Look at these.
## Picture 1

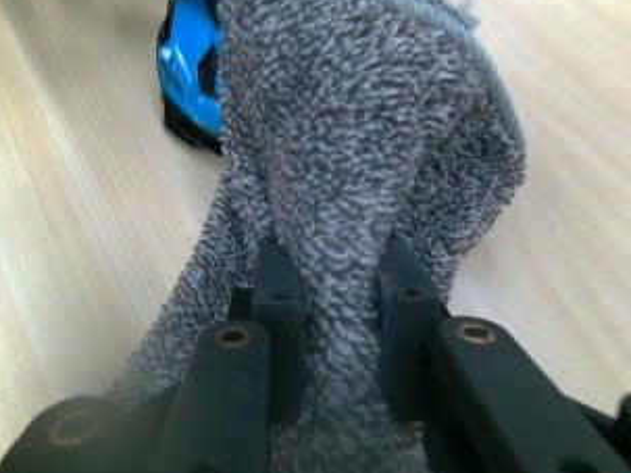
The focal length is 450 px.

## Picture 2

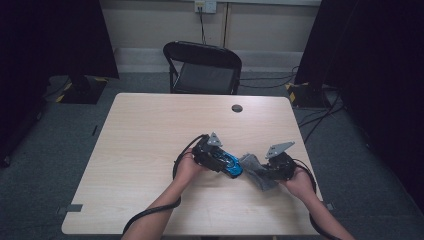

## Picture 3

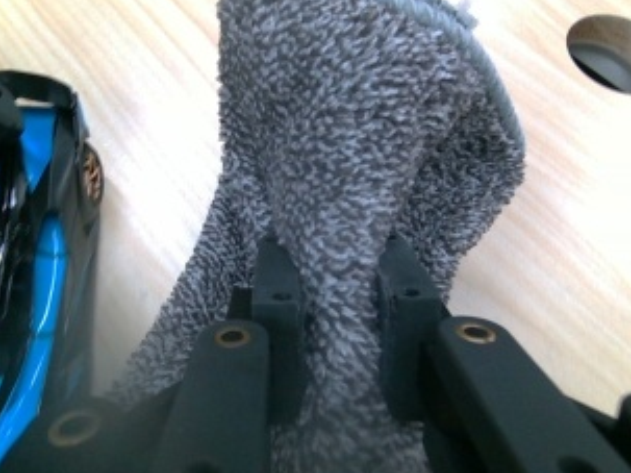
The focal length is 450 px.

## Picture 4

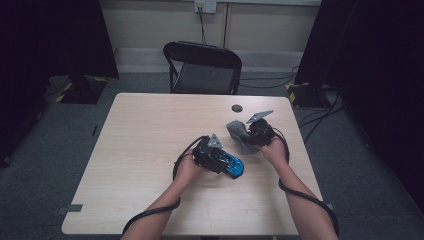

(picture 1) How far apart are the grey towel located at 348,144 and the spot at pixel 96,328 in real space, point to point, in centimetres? It comes to 10.6 cm.
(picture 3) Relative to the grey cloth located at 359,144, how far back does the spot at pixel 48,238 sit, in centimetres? The spot at pixel 48,238 is 5.9 cm farther back.
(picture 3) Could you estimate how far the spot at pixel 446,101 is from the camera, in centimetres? I'd estimate 7.9 cm.
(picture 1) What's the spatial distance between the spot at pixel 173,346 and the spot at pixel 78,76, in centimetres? Looks like 12.5 cm.
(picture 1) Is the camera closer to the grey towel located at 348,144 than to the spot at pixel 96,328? yes
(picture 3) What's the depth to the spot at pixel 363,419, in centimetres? Its depth is about 7.0 cm.
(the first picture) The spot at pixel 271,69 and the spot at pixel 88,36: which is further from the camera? It would be the spot at pixel 88,36.
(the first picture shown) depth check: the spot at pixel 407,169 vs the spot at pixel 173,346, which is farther The spot at pixel 173,346 sits farther back.
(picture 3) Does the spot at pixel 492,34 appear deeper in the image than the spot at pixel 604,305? yes
